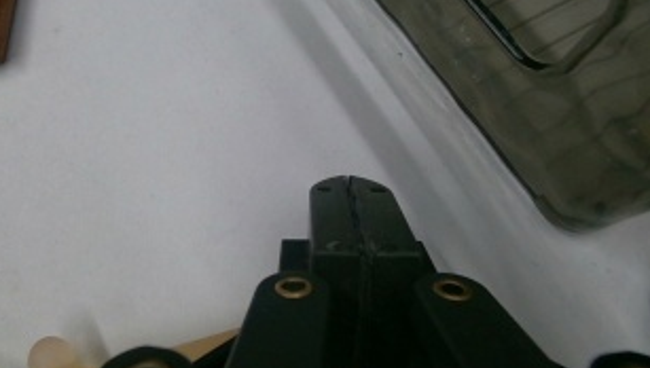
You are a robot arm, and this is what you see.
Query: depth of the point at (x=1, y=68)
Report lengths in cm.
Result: 12.9
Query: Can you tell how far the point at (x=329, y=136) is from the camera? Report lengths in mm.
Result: 128
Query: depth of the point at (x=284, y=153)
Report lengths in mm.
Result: 126
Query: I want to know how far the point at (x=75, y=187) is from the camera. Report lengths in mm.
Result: 118
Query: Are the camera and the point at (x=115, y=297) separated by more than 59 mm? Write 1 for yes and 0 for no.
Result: 1
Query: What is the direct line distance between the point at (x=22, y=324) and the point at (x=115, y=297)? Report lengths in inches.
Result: 0.9
